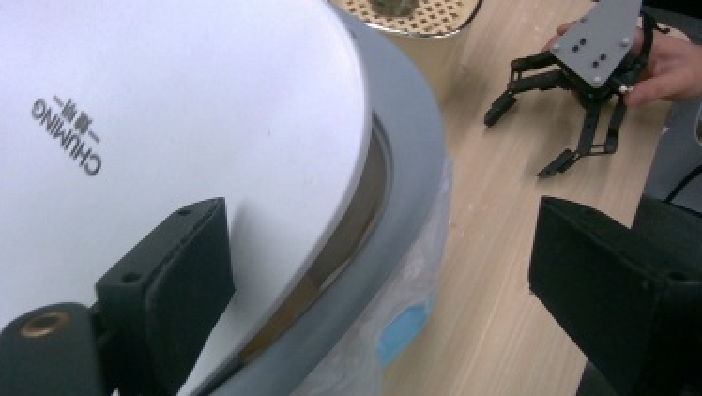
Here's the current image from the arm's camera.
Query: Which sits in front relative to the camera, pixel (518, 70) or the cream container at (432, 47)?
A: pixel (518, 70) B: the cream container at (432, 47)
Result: B: the cream container at (432, 47)
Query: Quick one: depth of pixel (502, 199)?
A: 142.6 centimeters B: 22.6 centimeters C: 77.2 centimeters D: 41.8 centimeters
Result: D: 41.8 centimeters
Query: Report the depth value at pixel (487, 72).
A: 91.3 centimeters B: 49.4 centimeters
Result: B: 49.4 centimeters
